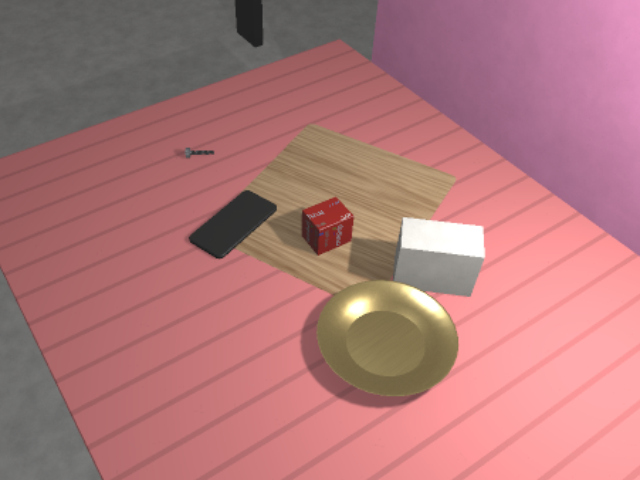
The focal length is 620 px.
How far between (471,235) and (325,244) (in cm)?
22.5

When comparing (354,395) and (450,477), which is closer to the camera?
(450,477)

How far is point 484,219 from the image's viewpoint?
1.075 m

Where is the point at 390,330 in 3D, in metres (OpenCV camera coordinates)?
(0.103, 0.131, 0.901)

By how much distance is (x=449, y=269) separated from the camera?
0.917 metres

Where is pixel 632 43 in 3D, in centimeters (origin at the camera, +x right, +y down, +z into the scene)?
(49.3, -31.0, 103.0)

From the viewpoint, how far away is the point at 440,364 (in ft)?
2.788

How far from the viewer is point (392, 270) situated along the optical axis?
3.236 ft

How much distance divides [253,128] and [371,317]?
19.69 inches

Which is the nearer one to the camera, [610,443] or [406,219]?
[610,443]

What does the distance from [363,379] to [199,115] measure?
2.219ft

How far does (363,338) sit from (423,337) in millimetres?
86

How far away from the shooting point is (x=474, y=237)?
0.916 metres

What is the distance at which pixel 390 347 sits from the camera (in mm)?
881

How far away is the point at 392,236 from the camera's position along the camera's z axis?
3.406 ft

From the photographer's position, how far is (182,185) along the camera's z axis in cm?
110.6

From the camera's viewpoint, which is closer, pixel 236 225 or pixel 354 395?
pixel 354 395
